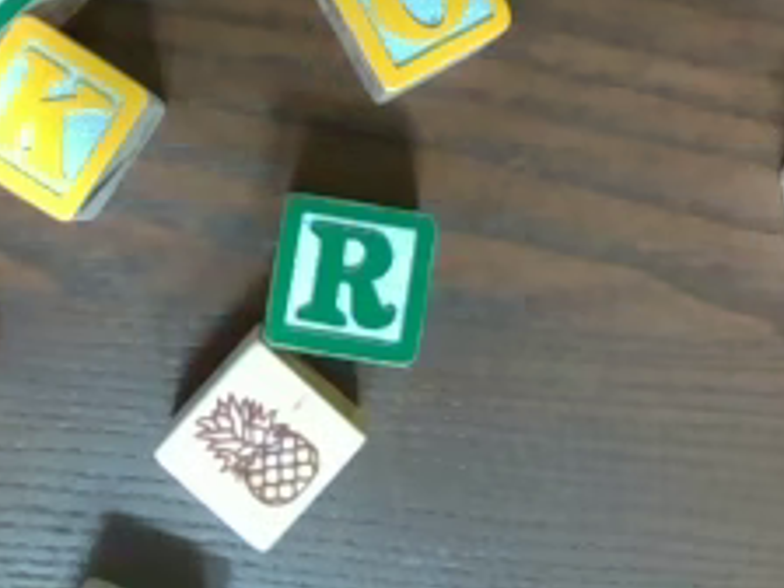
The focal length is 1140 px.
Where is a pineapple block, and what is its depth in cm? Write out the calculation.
Position in the image: (267, 435)
Opposite edges: (204, 505), (316, 380)
Apparent span = sqrt((316 - 204)^2 + (505 - 380)^2) = 168 px
Actual span: about 3.2 cm
Distance from the camera = focal length * actual span / apparent span = 1140 * 3.2 / 168 = 21.7 cm
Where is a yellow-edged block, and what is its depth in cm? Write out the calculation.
Position in the image: (57, 117)
Opposite edges: (7, 190), (93, 58)
Apparent span = sqrt((93 - 7)^2 + (190 - 58)^2) = 158 px
Actual span: about 3.0 cm
Distance from the camera = focal length * actual span / apparent span = 1140 * 3.0 / 158 = 21.6 cm
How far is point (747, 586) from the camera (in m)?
0.254
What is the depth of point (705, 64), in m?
0.258
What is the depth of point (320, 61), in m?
0.253
